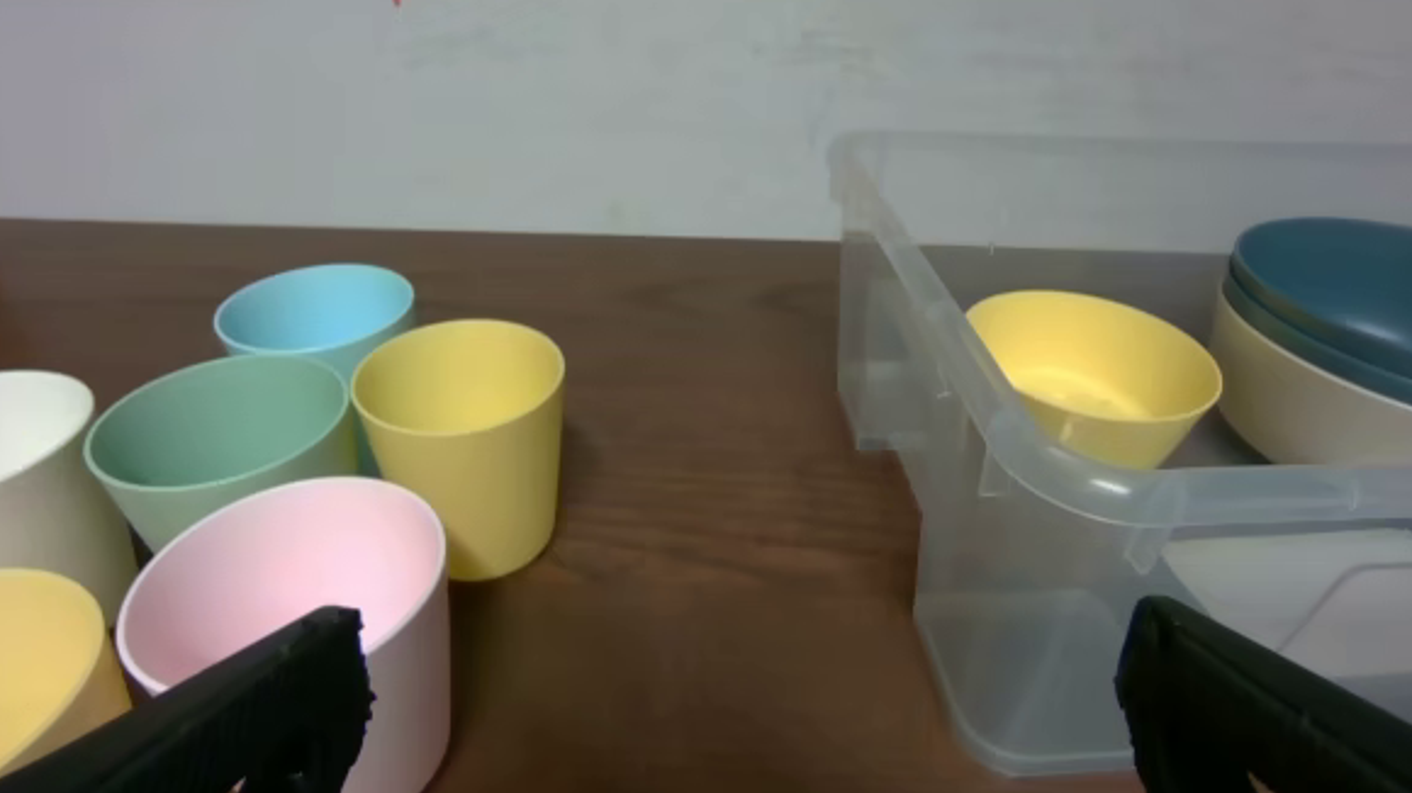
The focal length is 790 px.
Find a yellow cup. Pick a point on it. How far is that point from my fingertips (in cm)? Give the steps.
Where the fingertips would meet: at (720, 644), depth: about 9.5 cm
Yellow cup: at (456, 387), depth: about 33.2 cm
Ahead = object depth - fingertip depth = 33.2 - 9.5 = 23.7 cm
Right of the fingertips: about -11.3 cm
Down from the fingertips: about -2.4 cm
Distance = sqrt(ahead^2 + right^2 + down^2) = sqrt(23.7^2 + (-11.3)^2 + (-2.4)^2) = 26.4 cm
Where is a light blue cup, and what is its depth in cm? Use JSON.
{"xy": [320, 312], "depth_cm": 35.8}
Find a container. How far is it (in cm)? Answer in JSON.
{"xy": [1067, 533], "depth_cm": 18.4}
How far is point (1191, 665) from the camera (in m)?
0.08
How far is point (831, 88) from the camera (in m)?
0.55
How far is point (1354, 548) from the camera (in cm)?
18.9
